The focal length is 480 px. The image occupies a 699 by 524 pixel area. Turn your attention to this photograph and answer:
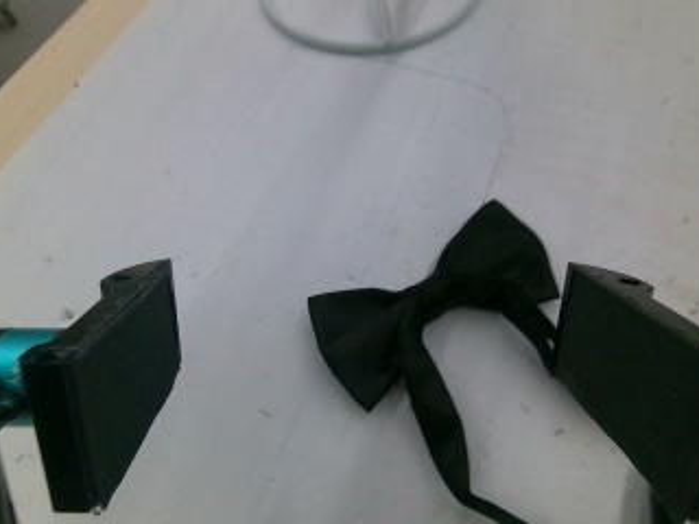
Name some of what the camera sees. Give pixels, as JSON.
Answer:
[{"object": "black bow tie", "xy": [435, 304]}]

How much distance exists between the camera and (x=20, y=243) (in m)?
0.224

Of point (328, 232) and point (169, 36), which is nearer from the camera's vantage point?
point (328, 232)

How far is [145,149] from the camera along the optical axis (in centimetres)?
24.6

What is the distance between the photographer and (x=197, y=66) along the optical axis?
273mm

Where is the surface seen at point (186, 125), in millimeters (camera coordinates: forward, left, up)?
(253, 89, 74)

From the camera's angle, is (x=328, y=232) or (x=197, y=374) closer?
(x=197, y=374)

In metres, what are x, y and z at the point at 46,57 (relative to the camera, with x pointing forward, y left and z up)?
(0.307, 0.206, 0.139)

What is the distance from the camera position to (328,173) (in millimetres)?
233

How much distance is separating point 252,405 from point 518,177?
157 mm

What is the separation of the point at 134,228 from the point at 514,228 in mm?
175

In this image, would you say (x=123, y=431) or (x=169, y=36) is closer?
(x=123, y=431)

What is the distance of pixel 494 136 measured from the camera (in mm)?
238

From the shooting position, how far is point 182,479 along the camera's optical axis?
174mm

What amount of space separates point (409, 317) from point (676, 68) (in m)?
0.200

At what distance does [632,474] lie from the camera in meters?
0.169

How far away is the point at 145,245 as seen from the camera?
0.721ft

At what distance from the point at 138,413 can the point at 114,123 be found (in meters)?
0.231
